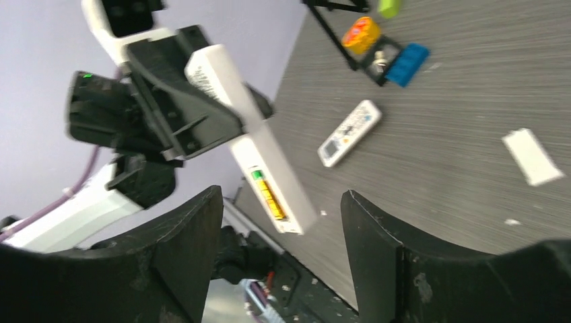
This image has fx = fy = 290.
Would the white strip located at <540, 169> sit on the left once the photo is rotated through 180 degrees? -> Yes
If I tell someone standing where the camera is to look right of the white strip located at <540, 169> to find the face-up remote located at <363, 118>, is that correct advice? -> No
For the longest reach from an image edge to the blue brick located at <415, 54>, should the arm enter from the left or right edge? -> Left
